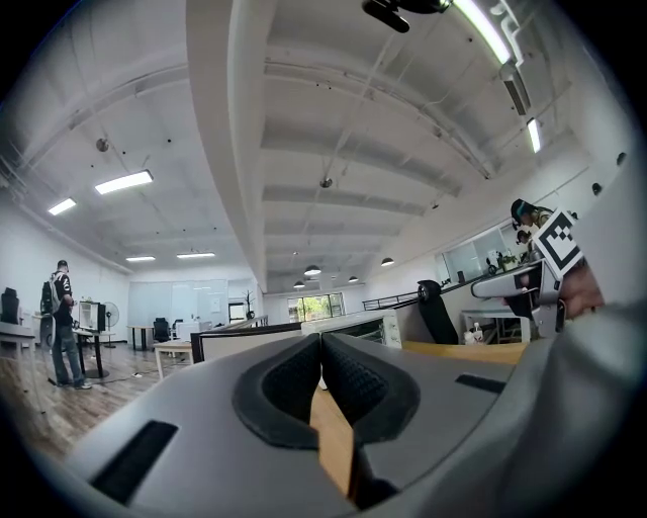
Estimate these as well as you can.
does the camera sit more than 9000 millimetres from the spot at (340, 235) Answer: No
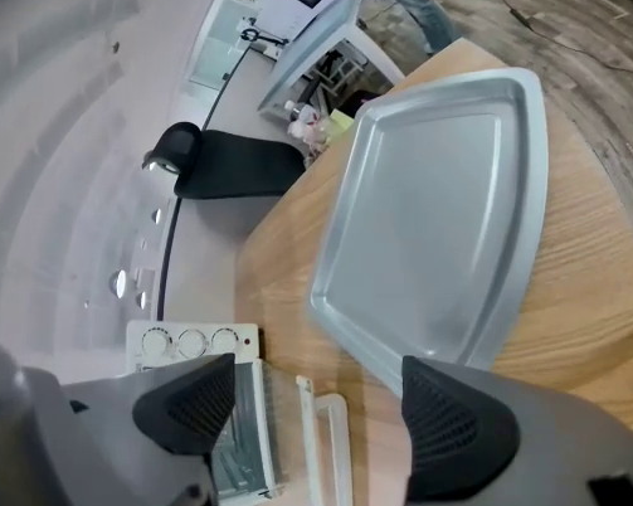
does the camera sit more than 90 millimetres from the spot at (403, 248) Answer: Yes
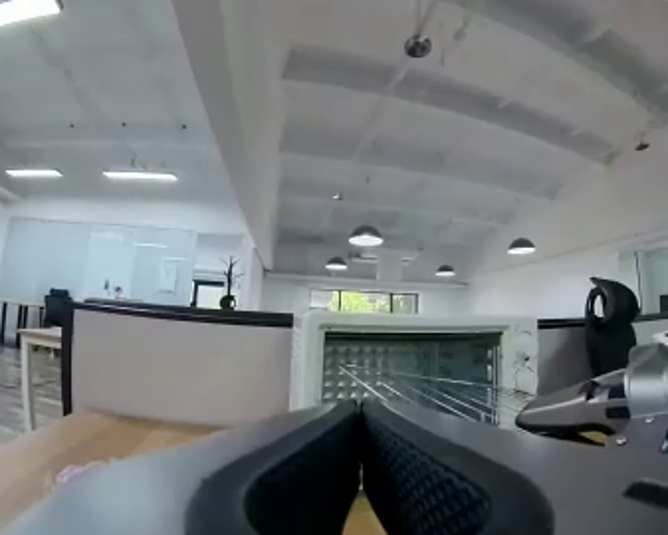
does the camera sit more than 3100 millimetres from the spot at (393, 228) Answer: Yes
